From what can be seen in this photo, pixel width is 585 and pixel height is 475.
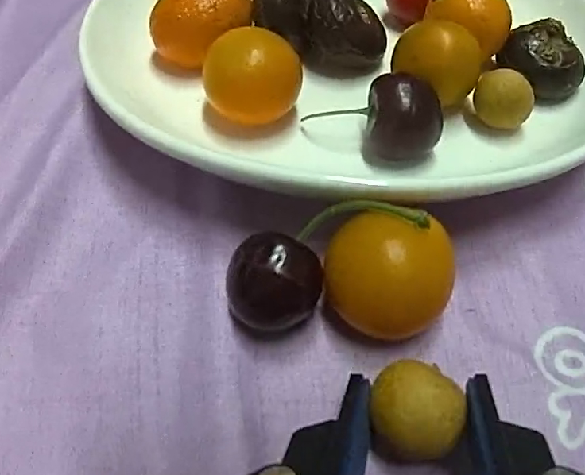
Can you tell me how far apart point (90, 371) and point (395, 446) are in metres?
0.090

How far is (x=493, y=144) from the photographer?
176 mm

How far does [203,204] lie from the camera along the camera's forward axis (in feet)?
0.557

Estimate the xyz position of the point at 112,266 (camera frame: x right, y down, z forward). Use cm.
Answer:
(-6.0, 0.9, 15.5)

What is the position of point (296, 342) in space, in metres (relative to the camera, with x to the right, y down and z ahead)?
(0.001, 0.030, 0.139)

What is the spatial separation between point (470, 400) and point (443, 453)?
15 millimetres

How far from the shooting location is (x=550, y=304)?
0.143 metres

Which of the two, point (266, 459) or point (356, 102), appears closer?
point (266, 459)

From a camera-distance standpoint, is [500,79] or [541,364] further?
[500,79]

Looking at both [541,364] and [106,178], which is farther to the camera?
[106,178]

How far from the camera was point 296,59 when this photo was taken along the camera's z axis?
0.551 ft

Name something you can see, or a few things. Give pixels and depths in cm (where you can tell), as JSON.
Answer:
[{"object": "small yellow longan", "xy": [417, 411], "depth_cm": 10.5}, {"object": "orange fruit", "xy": [388, 277], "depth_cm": 12.0}, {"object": "white oval plate", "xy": [153, 107]}, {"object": "dark cherry", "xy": [273, 280], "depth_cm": 12.6}]

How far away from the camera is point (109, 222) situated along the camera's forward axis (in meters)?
0.166

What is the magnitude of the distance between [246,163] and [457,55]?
9.2 centimetres

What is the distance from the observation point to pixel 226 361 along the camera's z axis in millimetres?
136

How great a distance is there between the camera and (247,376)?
0.133m

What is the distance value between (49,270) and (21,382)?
0.128 feet

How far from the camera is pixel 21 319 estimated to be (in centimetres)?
14.1
